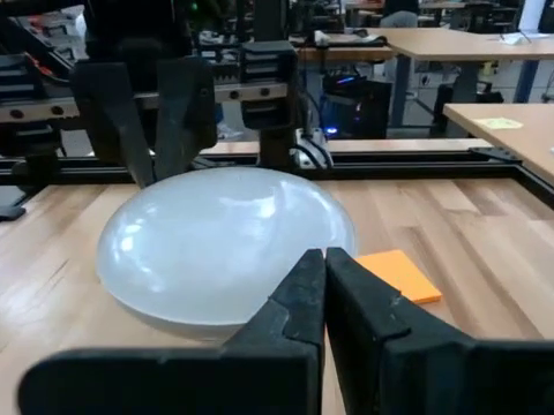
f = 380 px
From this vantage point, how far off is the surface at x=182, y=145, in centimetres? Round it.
20 cm.
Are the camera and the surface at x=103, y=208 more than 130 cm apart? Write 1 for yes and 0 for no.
0
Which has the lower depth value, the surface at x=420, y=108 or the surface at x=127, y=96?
The surface at x=127, y=96.
